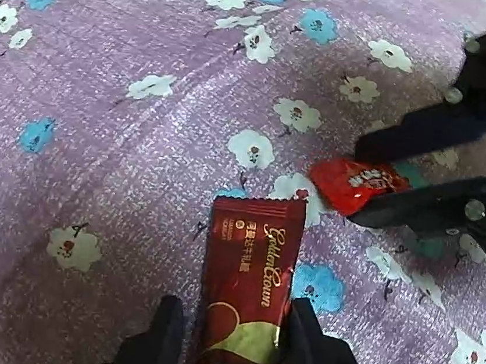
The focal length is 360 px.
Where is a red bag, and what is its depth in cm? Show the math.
Pixel: (255, 237)
Opposite edges: (204, 306), (285, 315)
Size in pixels = sqrt((285 - 204)**2 + (315 - 306)**2) = 81 px
True size ~ 2.8 cm
Depth = focal length * true size / size in pixels = 360 * 2.8 / 81 = 12.4 cm
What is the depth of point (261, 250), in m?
0.12
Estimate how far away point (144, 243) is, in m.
0.13
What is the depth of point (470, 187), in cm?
9.8
